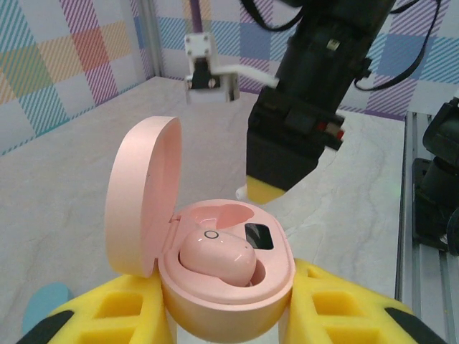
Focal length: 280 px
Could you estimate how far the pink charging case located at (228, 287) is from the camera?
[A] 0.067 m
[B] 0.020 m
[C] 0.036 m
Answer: A
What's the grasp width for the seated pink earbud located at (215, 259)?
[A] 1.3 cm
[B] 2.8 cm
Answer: A
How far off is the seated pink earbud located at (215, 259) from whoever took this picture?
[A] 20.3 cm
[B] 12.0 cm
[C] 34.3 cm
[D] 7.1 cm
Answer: D
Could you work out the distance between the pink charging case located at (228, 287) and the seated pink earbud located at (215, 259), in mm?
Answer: 7 mm
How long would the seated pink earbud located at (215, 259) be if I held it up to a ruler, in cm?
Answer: 2.0 cm
